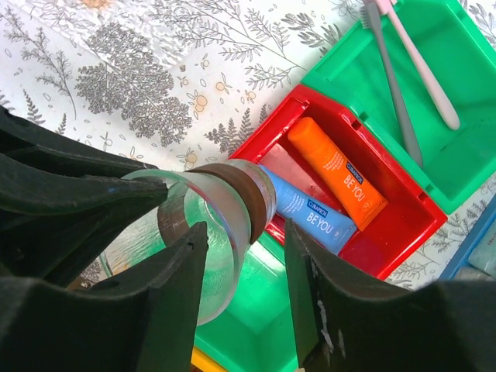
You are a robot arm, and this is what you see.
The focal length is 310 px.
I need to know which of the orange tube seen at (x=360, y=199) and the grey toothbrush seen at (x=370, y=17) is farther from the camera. the orange tube
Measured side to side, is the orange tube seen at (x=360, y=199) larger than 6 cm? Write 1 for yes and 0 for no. 0
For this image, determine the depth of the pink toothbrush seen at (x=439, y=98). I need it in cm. 30.9 cm
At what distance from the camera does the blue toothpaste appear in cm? 32.0 cm
